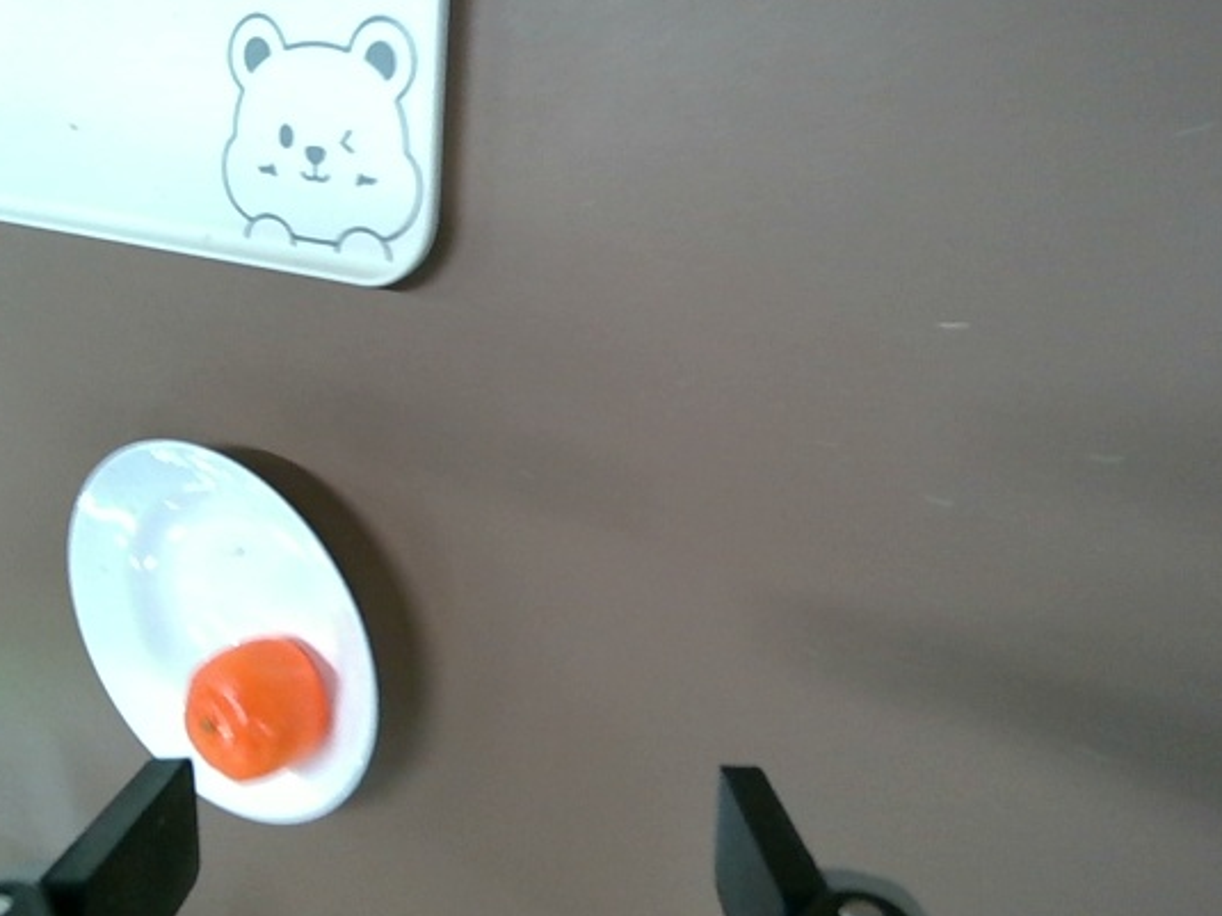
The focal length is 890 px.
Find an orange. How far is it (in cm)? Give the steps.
Pixel: (259, 720)
Opposite edges: (191, 734), (322, 682)
Apparent size = sqrt((322 - 191)^2 + (734 - 682)^2) = 141 px
Physical size ≈ 7.0 cm
Distance = focal length * physical size / apparent size = 890 * 7.0 / 141 = 44.2 cm
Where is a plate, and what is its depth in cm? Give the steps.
Pixel: (193, 560)
Opposite edges: (116, 453), (330, 810)
Apparent size = sqrt((330 - 116)^2 + (810 - 453)^2) = 416 px
Physical size ≈ 22.3 cm
Distance = focal length * physical size / apparent size = 890 * 22.3 / 416 = 47.7 cm
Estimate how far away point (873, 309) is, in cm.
30.5
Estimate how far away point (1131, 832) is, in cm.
31.2
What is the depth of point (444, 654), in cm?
44.3
